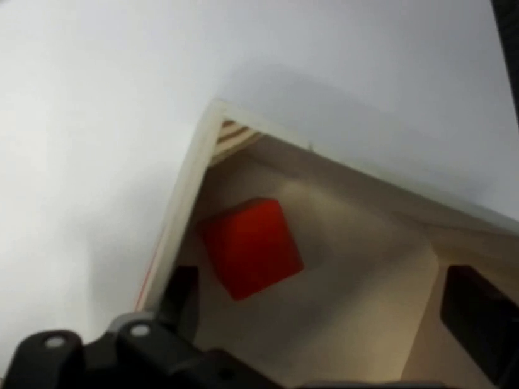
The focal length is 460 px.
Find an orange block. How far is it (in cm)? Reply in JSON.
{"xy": [256, 248], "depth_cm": 18.2}
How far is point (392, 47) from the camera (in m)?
0.20
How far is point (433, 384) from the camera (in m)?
0.10
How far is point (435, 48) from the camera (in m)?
0.21
